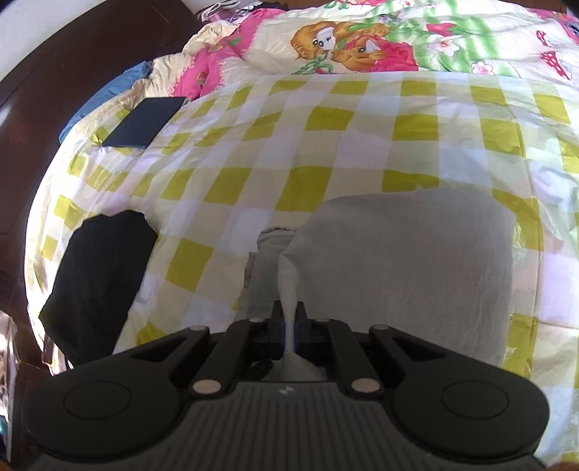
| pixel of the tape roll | tape roll not visible |
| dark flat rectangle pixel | [145, 121] |
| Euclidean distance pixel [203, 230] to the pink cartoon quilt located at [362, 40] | 50.2 centimetres |
